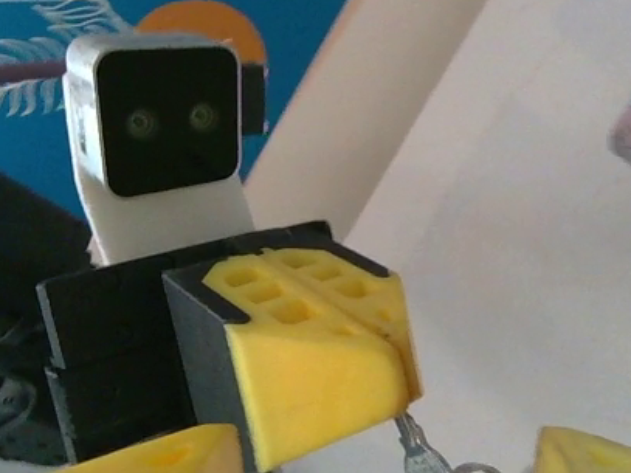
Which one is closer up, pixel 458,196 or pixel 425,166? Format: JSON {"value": "pixel 458,196"}
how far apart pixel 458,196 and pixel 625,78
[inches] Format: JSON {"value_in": 7.0}
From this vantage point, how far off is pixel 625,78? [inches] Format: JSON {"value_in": 16.2}
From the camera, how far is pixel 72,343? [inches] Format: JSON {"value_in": 6.6}
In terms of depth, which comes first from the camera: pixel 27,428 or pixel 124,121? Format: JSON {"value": "pixel 124,121"}
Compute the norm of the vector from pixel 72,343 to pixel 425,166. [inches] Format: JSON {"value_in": 20.1}
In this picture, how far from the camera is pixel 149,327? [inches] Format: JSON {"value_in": 7.0}
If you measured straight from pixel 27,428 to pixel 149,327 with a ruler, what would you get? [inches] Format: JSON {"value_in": 5.4}
